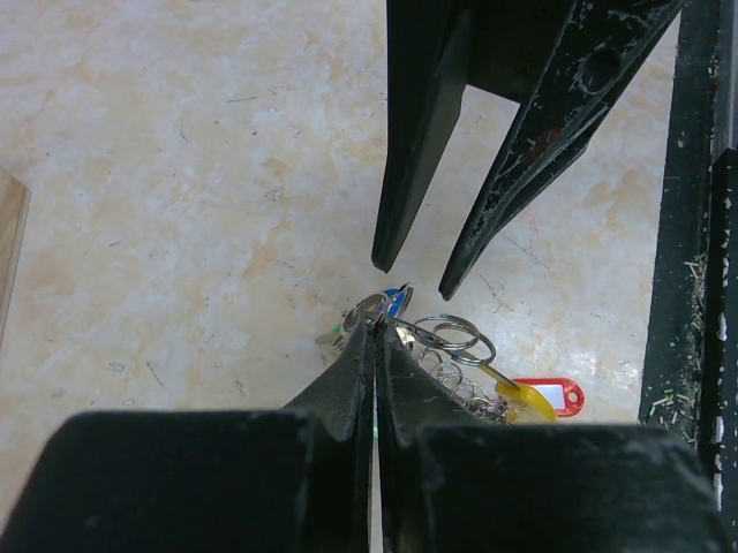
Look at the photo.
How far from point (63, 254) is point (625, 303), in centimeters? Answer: I get 38.5 cm.
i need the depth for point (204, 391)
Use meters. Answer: The camera is 0.275 m from point (204, 391).
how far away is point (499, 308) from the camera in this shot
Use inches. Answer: Maybe 11.4 in.
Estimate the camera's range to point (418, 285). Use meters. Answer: 0.297 m from the camera.
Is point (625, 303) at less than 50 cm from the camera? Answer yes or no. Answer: yes
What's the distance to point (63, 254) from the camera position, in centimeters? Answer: About 31.8 cm.
